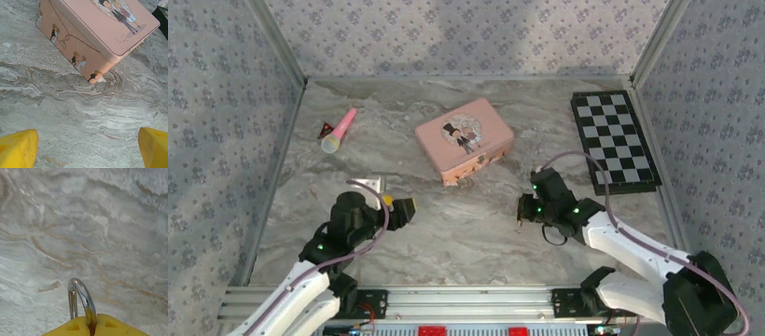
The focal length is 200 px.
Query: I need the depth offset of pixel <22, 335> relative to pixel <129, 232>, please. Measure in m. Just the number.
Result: 0.035
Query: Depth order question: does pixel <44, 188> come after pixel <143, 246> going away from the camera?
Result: Yes
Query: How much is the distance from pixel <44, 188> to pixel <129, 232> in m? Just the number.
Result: 0.092
